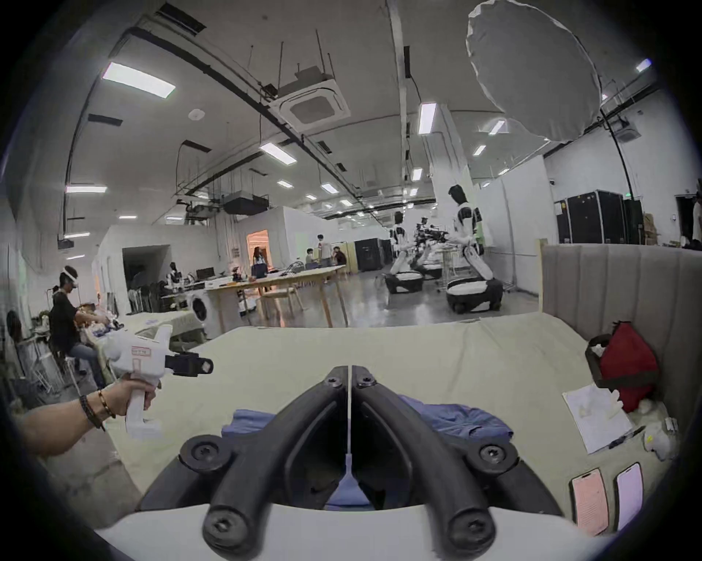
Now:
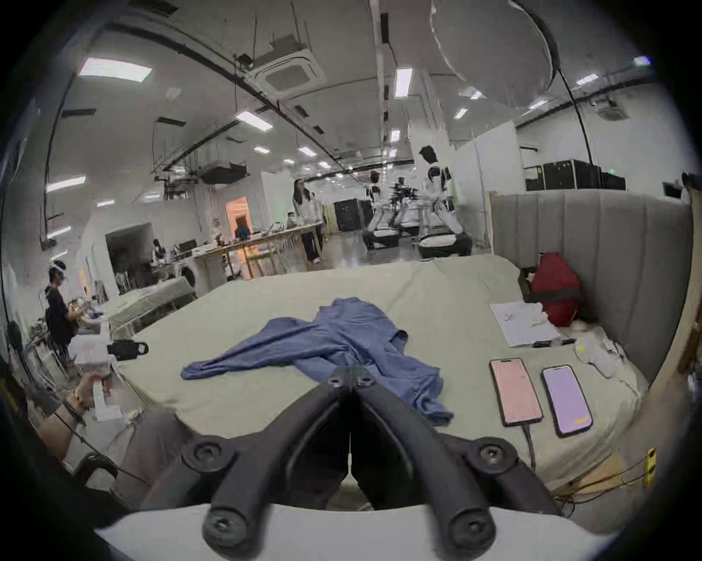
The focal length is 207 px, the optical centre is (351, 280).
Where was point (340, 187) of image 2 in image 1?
[360, 226]
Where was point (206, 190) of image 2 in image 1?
[227, 220]
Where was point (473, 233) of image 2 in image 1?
[501, 277]
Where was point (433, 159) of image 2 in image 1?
[463, 199]
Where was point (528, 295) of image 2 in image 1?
[601, 378]
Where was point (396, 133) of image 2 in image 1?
[417, 171]
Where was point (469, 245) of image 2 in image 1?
[500, 292]
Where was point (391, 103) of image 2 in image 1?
[413, 141]
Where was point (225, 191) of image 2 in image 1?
[246, 222]
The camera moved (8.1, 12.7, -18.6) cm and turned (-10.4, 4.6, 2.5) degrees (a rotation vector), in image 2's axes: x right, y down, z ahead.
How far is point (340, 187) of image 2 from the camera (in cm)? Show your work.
Same point in image 1: (360, 226)
Lens distortion: small
Corrected for the turn = (360, 226) rotated by (10.4, -4.6, -2.5) degrees = (340, 183)
Parallax in y = 183 - 187 = -4 px, too small to triangulate
Depth ≈ 748.4 cm
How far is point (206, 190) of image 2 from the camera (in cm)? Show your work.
Same point in image 1: (227, 220)
Lens distortion: too large to triangulate
Depth ≈ 615.8 cm
